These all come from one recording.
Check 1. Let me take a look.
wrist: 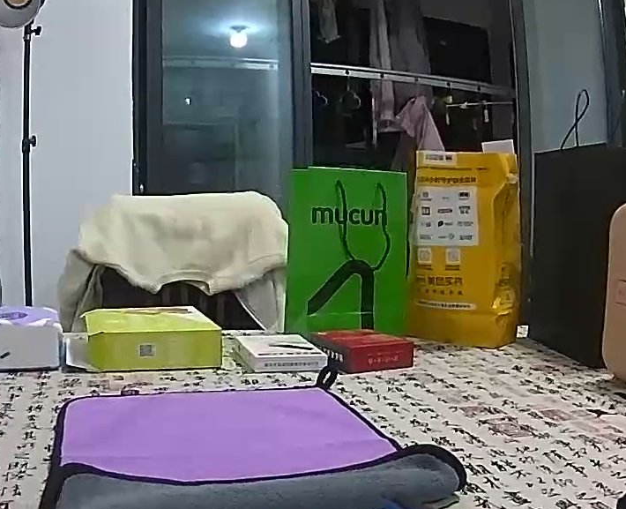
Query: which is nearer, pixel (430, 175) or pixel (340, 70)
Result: Pixel (430, 175).
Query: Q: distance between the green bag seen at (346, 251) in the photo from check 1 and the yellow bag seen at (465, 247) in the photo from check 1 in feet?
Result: Roughly 0.6 ft.
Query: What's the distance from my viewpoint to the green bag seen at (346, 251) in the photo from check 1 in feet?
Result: Roughly 3.3 ft.
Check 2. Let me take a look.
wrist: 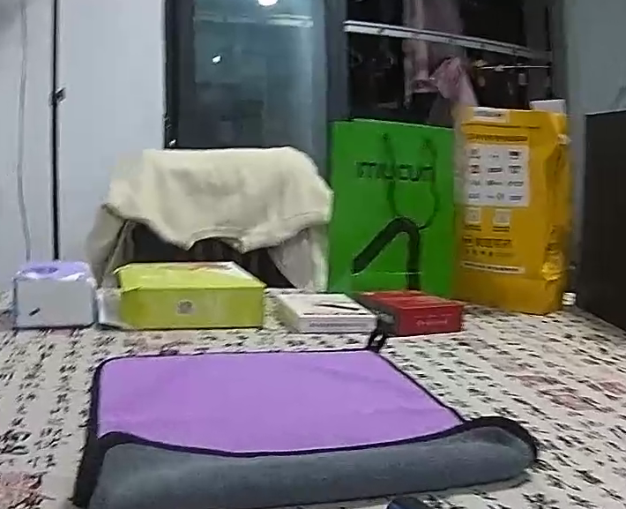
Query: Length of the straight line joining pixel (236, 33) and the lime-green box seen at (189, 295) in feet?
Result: Roughly 6.1 ft.
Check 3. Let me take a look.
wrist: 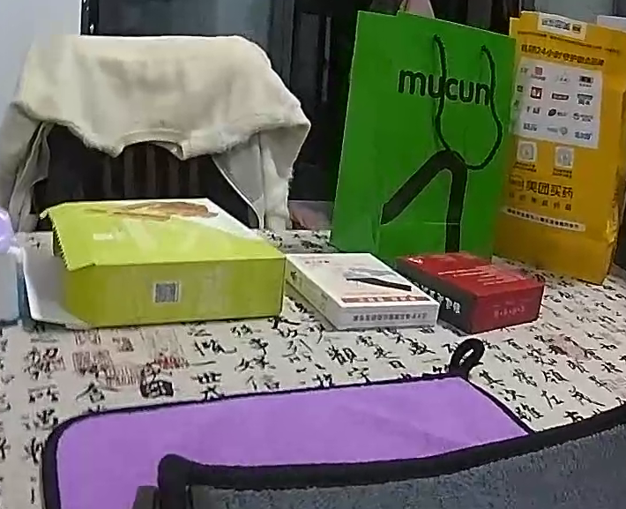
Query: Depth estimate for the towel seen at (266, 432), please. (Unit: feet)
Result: Roughly 1.2 ft.
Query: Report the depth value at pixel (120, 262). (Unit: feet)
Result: Roughly 1.5 ft.
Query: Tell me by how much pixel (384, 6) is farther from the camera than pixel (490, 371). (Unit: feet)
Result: Roughly 8.3 ft.
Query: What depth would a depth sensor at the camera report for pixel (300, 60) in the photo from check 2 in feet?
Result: Roughly 8.1 ft.
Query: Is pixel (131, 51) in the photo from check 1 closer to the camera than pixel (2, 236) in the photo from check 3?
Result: No.
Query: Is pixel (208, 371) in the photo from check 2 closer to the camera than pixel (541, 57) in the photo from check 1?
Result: Yes.
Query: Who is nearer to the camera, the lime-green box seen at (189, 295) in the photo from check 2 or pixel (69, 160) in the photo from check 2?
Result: The lime-green box seen at (189, 295) in the photo from check 2.
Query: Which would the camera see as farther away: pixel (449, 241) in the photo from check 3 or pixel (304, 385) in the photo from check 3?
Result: Pixel (449, 241) in the photo from check 3.
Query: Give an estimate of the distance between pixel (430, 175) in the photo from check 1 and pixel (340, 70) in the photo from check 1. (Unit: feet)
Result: Roughly 8.1 ft.
